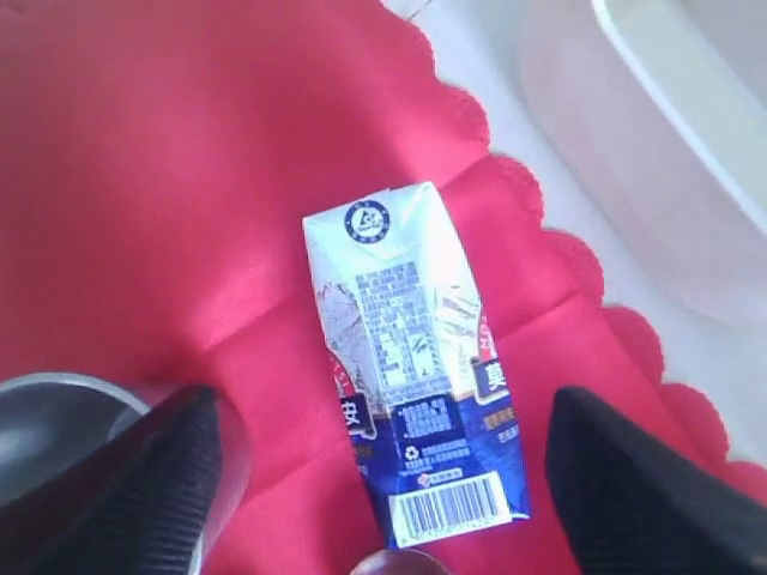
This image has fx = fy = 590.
Does the end effector have to travel left to line up with the steel cup at (54, 413)?
=> Yes
How far across, left or right, is the red cloth at (144, 193) from the jaws? I need it in cm.
=> Left 9.0 cm
What's the remaining forward stroke to the red cloth at (144, 193)? I need it in cm.
=> 12.1 cm
How far is the small carton at (412, 427) from where the fingertips are? I need it in cm.
=> 5.0 cm
